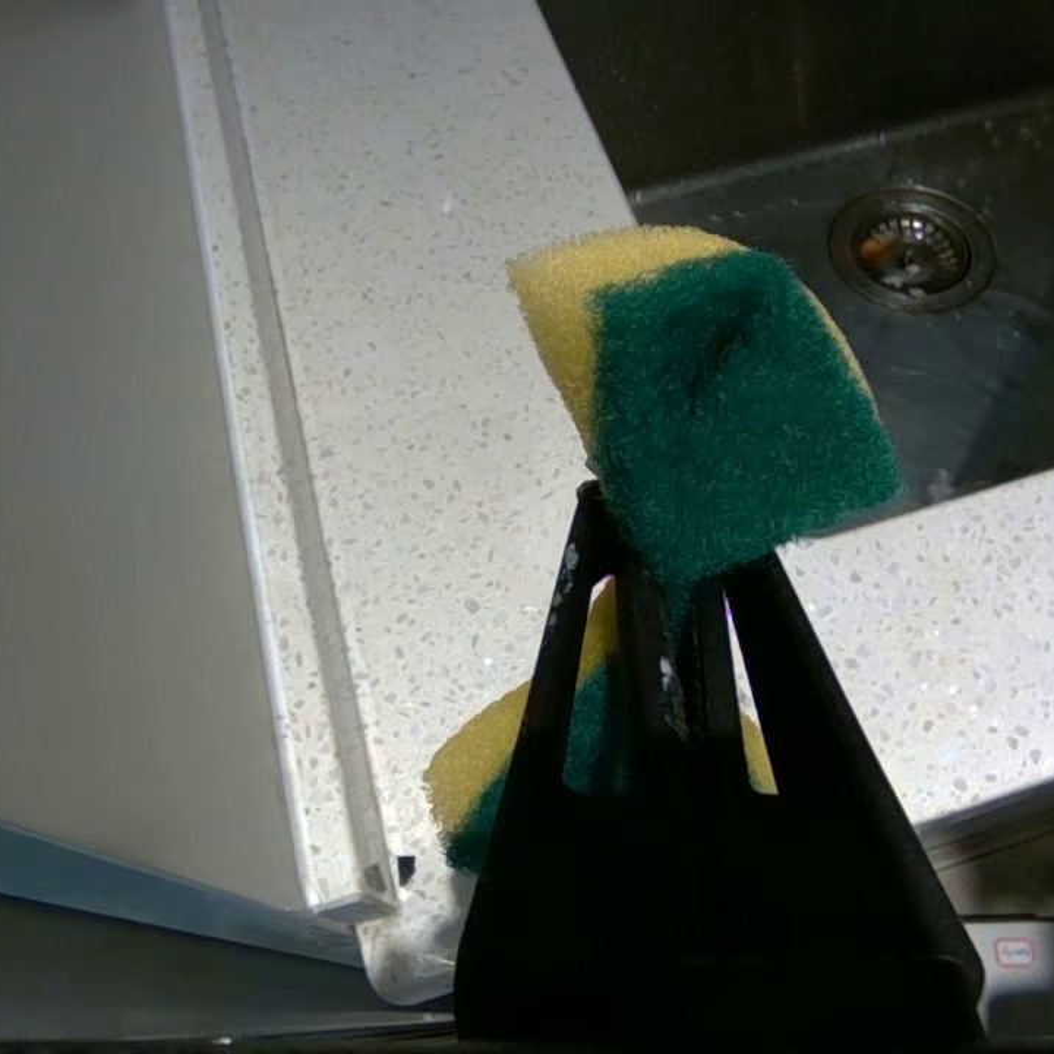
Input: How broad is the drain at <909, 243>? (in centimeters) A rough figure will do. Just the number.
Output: 12
